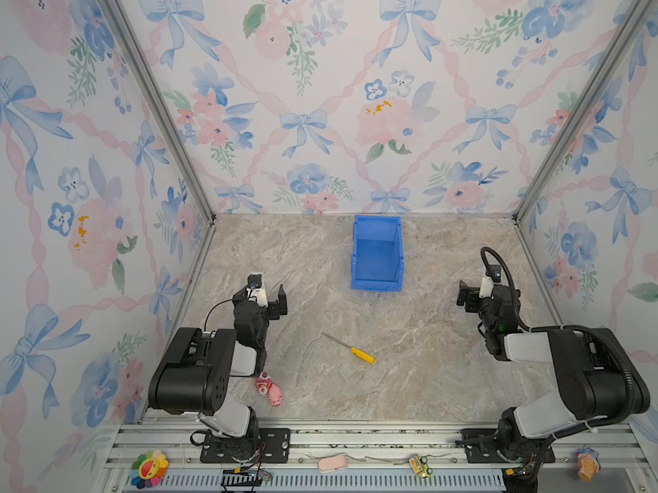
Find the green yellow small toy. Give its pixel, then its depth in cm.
(419, 464), 71.1 cm
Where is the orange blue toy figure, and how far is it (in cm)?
(589, 461), 71.1 cm
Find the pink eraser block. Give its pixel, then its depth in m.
(328, 463), 0.718 m
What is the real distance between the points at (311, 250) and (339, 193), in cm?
23.8
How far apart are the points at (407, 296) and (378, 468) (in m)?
0.46
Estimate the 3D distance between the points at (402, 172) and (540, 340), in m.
0.70
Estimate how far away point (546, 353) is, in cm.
56.2
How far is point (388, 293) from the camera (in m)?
1.02
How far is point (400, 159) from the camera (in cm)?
106.8
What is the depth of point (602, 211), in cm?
86.7
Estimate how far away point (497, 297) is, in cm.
73.6
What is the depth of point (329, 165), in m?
1.09
